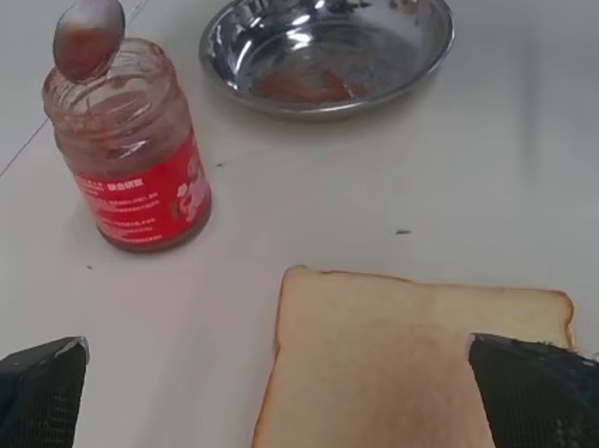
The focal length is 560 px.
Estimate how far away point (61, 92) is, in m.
0.215
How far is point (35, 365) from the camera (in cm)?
8.0
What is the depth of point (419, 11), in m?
0.314
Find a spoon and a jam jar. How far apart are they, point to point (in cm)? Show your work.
Spoon: pixel (89, 30), depth ≈ 20.3 cm
Jam jar: pixel (124, 133), depth ≈ 20.9 cm
Gap across the image ≈ 3.9 cm
Depth gap = 20.9 - 20.3 = 0.6 cm
Straight-line distance = √(gap across the image² + depth gap²) = √(3.9² + 0.6²) = 3.9 cm
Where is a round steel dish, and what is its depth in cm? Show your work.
Location: (324, 44)
Edge pixels: (202, 62), (453, 26)
Size in pixels = √((453 - 202)² + (62 - 26)²) = 254 px
True size ≈ 13.7 cm
Depth = focal length × true size / size in pixels = 560 × 13.7 / 254 = 30.2 cm
